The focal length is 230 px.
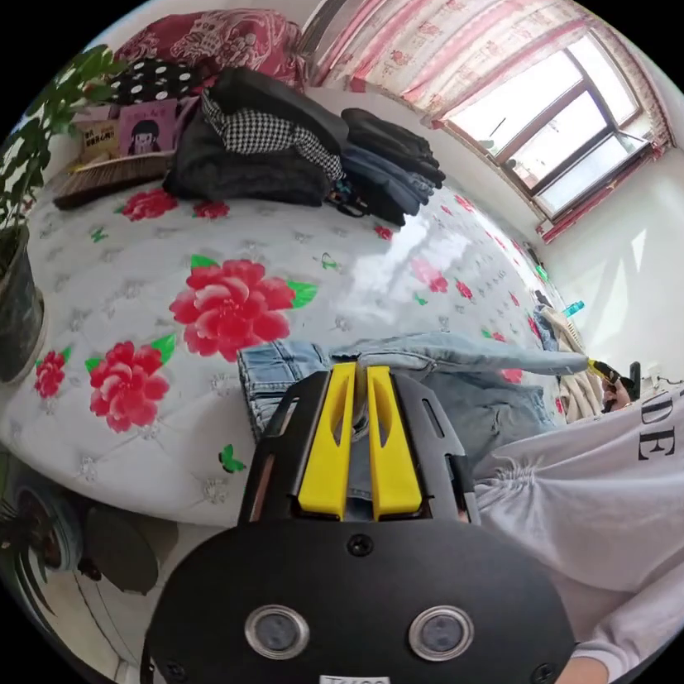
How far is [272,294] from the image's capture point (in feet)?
1.42

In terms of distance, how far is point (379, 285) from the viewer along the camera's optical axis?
580 millimetres

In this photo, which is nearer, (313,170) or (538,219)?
(313,170)

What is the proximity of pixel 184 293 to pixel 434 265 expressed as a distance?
2.478 ft

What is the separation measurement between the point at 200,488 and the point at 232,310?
28.5 centimetres

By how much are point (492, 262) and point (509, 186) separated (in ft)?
4.63

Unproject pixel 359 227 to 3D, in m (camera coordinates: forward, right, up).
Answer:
(0.676, 0.048, 0.354)

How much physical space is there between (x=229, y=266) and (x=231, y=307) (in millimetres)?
98

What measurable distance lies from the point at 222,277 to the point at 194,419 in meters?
0.26

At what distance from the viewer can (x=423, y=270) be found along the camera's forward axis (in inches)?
28.25

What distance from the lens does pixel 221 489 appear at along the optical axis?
0.25m

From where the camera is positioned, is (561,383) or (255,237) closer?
(255,237)

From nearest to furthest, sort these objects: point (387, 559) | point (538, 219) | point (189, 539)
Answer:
point (387, 559)
point (189, 539)
point (538, 219)

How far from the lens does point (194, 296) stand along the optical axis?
36.7 cm

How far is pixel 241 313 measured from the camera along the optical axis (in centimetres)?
39.0

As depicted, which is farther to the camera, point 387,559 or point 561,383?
point 561,383

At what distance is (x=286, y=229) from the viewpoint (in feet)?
1.77

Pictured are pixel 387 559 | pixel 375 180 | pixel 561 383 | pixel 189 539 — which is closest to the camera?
pixel 387 559

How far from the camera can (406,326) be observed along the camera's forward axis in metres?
0.56

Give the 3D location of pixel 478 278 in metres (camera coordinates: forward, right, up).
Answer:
(0.913, 0.602, 0.300)

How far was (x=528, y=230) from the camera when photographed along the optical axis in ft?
6.63

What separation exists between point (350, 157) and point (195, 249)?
48.5 cm

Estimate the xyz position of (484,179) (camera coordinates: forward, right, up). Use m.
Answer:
(1.639, 1.279, 1.577)
